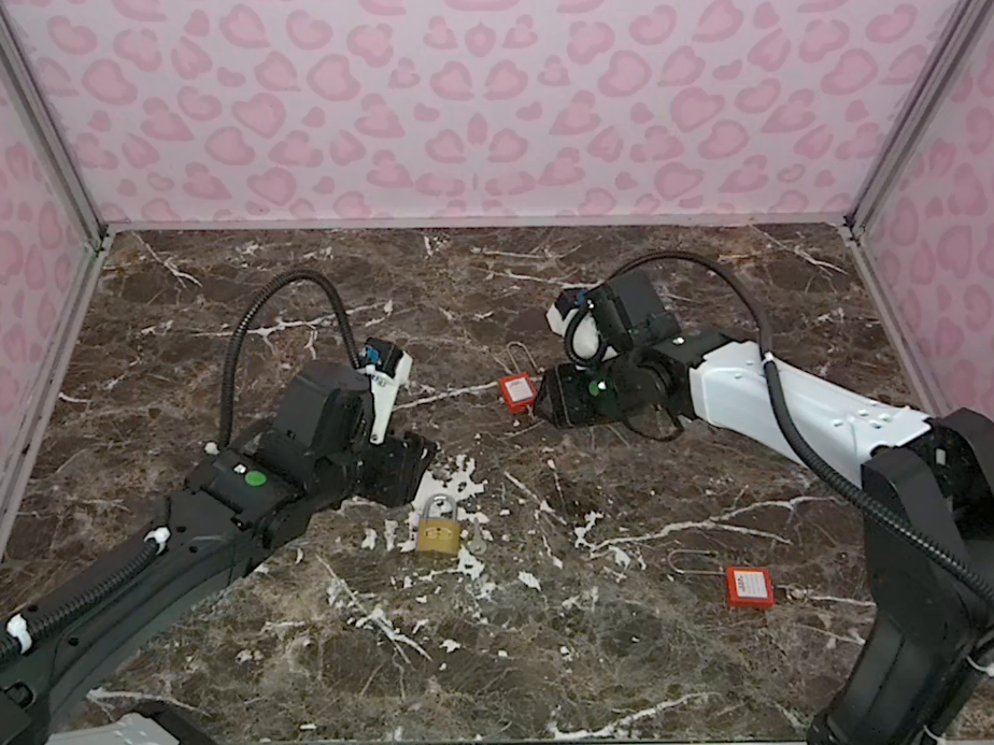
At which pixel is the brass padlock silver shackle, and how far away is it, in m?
(439, 521), 0.933 m
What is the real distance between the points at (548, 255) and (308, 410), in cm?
64.2
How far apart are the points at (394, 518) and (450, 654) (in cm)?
16.2
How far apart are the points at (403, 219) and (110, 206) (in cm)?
45.4
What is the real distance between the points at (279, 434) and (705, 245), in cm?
79.8
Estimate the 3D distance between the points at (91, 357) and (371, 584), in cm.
49.8
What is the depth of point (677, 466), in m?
0.971
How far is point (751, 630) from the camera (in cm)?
84.9
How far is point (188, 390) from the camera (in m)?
1.045
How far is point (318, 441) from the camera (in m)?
0.639
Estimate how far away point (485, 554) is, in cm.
90.3
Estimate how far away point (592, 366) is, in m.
0.830
